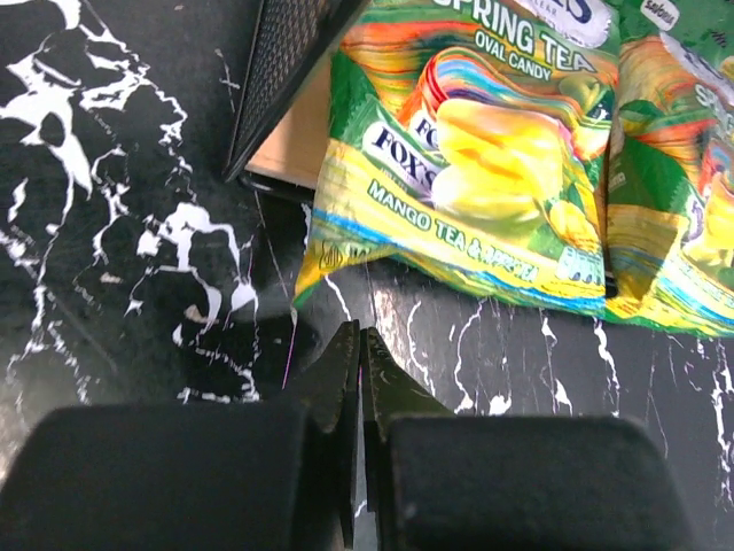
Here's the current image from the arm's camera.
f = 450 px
Question: I need the depth offset of the spot at pixel (x=579, y=318) relative to the spot at pixel (x=446, y=327), please.
Answer: Subtracting the depth of the spot at pixel (x=446, y=327) from that of the spot at pixel (x=579, y=318) gives 37 mm.

Question: whether the spot at pixel (x=690, y=198) is farther from the viewer than the spot at pixel (x=353, y=121)
Answer: yes

Question: what depth is the spot at pixel (x=56, y=371) at
Answer: The spot at pixel (x=56, y=371) appears at a camera distance of 130 mm.

Question: Given 86 mm, is the spot at pixel (x=225, y=21) nearer the camera than that?
Answer: no

Question: Give an estimate of the distance between the spot at pixel (x=446, y=327) and the spot at pixel (x=579, y=318).
Answer: The spot at pixel (x=446, y=327) and the spot at pixel (x=579, y=318) sit about 84 mm from each other.

Question: Along the viewing direction, how far away is the spot at pixel (x=153, y=171)?
Answer: The spot at pixel (x=153, y=171) lies at roughly 142 mm from the camera.

